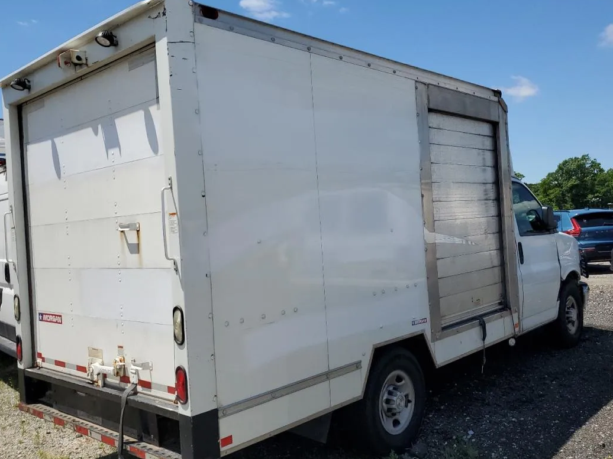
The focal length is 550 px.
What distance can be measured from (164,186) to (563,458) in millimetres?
3481

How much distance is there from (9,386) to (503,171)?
6192 mm

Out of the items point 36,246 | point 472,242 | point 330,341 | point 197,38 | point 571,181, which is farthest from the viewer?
point 571,181

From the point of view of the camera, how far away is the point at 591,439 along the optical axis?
4370 mm

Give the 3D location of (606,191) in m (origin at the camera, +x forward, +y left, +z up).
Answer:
(79.48, -42.68, 5.35)

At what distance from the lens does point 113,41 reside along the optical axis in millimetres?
3431

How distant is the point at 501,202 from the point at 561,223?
382 inches

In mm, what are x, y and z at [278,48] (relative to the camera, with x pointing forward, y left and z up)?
(3569, 179, 1152)

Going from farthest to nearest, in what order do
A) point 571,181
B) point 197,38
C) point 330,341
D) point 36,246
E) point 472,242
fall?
point 571,181 → point 472,242 → point 36,246 → point 330,341 → point 197,38

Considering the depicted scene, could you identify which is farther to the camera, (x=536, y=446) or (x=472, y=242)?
(x=472, y=242)

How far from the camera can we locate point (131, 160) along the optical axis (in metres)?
3.48

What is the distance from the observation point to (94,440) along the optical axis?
16.2 ft

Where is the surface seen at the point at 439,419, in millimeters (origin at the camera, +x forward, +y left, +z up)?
(4943, -1205, -1721)

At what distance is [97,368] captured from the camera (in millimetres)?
3759

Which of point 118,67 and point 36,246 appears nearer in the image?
point 118,67

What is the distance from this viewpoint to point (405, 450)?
4.28 m

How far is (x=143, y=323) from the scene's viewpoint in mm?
3449

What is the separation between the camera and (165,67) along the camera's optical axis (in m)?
3.01

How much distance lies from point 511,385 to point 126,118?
4.68 metres

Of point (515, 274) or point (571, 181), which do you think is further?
point (571, 181)

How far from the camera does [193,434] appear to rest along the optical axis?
2.92 meters

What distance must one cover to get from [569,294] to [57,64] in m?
6.40

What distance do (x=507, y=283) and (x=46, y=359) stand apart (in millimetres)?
4419
